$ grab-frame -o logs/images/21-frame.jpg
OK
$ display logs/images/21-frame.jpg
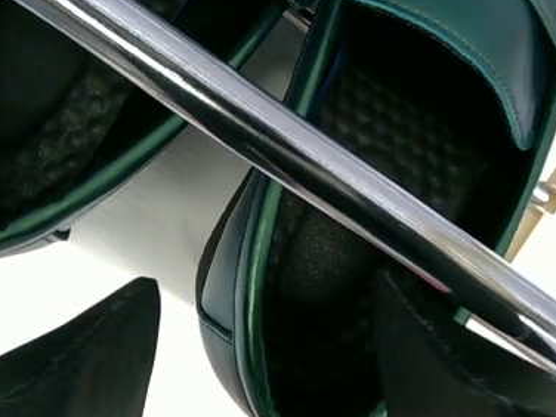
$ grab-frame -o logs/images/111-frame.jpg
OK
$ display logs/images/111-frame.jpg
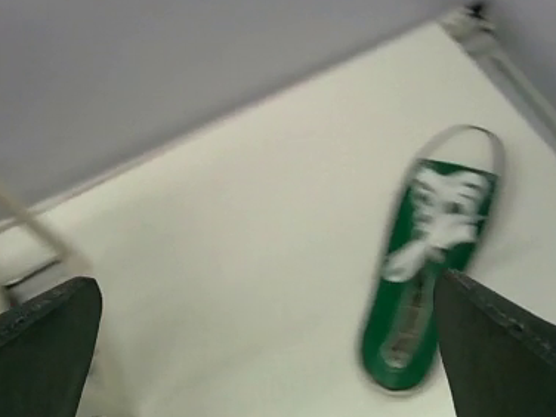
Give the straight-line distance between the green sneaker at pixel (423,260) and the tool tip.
roughly 31.7 cm

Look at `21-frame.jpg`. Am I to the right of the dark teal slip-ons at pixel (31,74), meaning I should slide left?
yes

